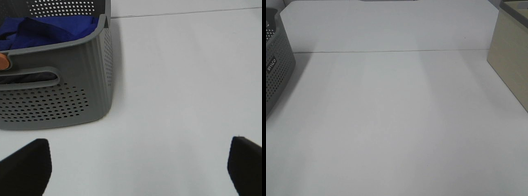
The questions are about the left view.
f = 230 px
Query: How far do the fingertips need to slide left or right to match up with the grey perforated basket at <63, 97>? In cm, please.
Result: left by 11.9
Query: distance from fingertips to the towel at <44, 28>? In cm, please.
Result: 41.9
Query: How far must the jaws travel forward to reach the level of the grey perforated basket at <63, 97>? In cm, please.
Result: 23.8
